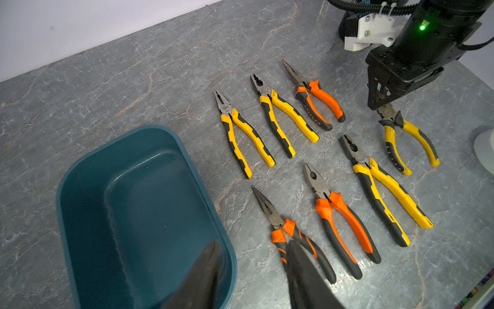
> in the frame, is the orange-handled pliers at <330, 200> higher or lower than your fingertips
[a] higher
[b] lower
a
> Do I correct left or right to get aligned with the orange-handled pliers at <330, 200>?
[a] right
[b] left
a
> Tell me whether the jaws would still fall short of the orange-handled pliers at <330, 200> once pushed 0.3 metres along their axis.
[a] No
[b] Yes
a
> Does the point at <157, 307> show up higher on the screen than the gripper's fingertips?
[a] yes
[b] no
b
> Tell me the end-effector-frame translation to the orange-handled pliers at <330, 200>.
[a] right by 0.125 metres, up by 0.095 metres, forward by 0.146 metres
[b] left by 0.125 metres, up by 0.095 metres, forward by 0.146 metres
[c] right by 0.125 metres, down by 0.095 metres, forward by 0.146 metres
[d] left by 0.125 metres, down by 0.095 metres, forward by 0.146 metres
c
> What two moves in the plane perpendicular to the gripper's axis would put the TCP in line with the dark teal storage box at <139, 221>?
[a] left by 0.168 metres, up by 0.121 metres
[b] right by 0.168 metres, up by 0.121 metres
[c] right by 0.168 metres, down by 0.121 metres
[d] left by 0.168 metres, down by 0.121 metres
d
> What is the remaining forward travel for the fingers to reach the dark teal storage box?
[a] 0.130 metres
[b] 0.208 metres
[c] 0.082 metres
a
